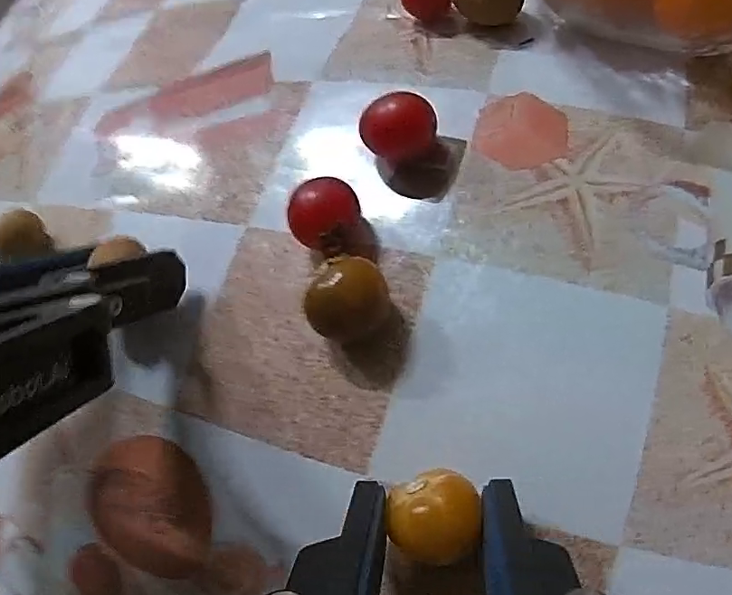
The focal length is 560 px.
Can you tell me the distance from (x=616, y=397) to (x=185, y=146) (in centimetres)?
18.0

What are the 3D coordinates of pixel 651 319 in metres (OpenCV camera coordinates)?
(0.074, 0.005, 0.133)

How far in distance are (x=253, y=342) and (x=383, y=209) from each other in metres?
0.056

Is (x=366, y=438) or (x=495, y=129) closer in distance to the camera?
(x=366, y=438)

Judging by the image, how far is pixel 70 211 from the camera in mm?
221

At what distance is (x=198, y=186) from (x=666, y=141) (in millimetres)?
162

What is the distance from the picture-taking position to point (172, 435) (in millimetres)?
161

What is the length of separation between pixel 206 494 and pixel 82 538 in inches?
2.15

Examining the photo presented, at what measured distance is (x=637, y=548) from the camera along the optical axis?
11.1cm

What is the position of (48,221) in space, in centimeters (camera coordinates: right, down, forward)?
(-14.6, -3.8, 22.4)

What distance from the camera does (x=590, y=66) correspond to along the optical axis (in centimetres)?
17.2

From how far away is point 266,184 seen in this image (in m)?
0.188

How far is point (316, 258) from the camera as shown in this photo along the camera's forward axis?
0.170m

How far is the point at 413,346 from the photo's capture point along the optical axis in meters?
0.149

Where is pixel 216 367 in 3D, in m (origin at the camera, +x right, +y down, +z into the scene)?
(-0.046, 0.021, 0.165)

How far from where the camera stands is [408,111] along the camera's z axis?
16.0 cm

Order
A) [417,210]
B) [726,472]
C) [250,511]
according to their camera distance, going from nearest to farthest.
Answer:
1. [726,472]
2. [250,511]
3. [417,210]

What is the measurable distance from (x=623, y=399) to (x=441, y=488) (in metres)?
0.053

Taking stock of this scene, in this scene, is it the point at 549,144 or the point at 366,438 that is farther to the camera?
the point at 549,144

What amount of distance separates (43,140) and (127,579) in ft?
0.738

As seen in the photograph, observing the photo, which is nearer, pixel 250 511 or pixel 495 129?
pixel 250 511

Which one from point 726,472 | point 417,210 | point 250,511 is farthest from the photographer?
point 417,210

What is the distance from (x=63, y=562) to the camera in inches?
6.11
